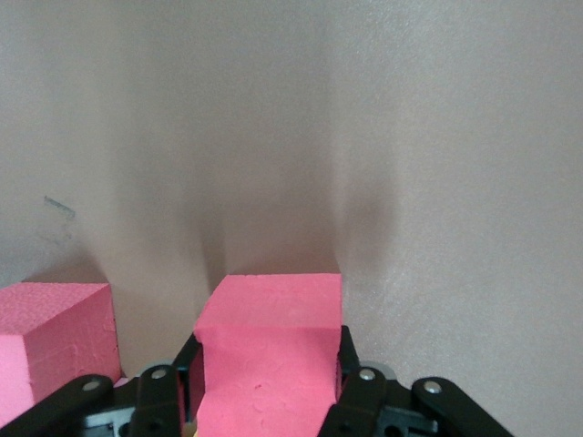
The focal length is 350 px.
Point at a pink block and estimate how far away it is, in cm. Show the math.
Location: (268, 330)
Edge pixels: (204, 355), (336, 355)
Size in pixels = 336 - 204 = 132 px
Real size: about 5.1 cm
Depth = focal length * real size / size in pixels = 350 * 5.1 / 132 = 13.5 cm
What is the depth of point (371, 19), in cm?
16.0
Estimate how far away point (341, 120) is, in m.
0.169
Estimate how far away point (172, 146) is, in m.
0.182
